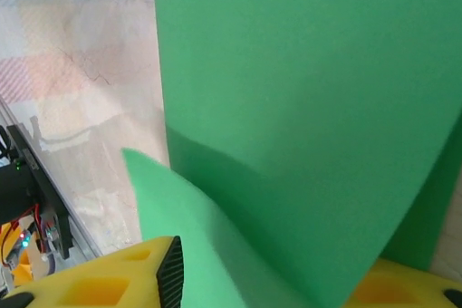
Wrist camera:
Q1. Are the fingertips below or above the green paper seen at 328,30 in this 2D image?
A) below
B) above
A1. A

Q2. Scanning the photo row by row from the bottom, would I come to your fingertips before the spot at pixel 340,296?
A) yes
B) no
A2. B

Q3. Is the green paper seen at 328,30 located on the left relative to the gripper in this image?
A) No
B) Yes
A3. A

